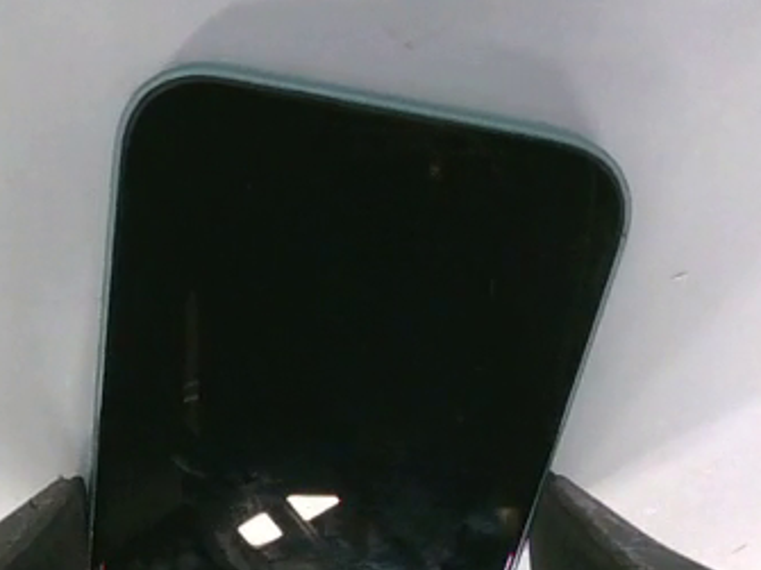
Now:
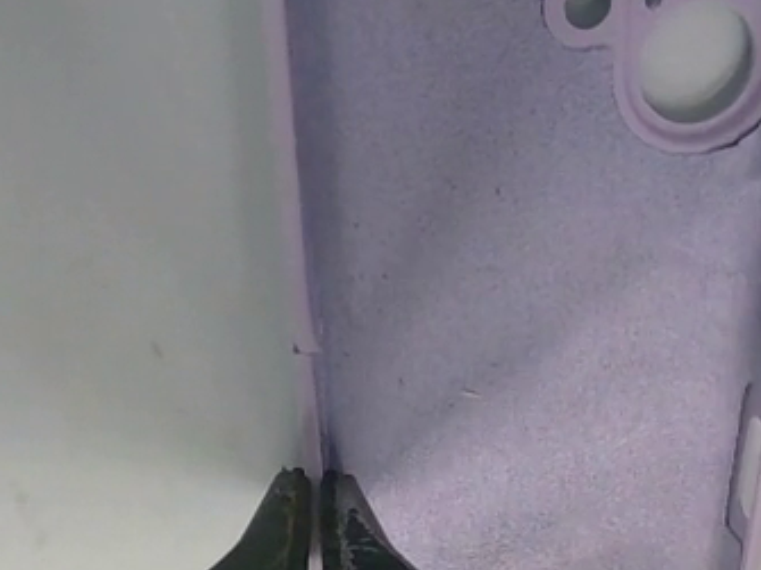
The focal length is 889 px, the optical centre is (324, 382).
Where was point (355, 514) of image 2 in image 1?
on the gripper
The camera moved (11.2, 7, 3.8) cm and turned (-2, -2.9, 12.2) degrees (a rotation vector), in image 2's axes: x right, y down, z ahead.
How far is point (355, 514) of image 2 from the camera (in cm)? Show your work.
In image 1: it moves with the camera, so can't triangulate
Estimated depth ≈ 12.2 cm
